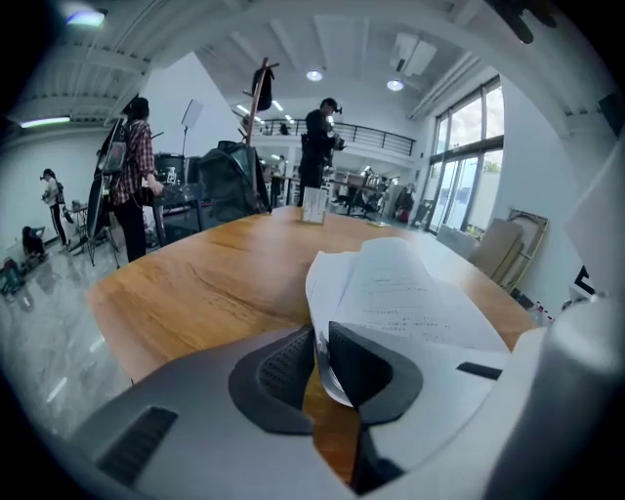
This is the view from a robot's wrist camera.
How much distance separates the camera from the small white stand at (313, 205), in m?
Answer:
Looks like 0.577 m.
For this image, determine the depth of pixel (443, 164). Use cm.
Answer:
I'd estimate 317.2 cm.
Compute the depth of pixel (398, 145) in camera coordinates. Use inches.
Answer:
It's about 175.2 in away.
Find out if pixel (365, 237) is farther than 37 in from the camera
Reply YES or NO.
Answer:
NO
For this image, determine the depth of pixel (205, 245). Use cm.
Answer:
It's 28.0 cm away.
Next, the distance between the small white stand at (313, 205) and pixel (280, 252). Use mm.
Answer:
They're about 329 mm apart.
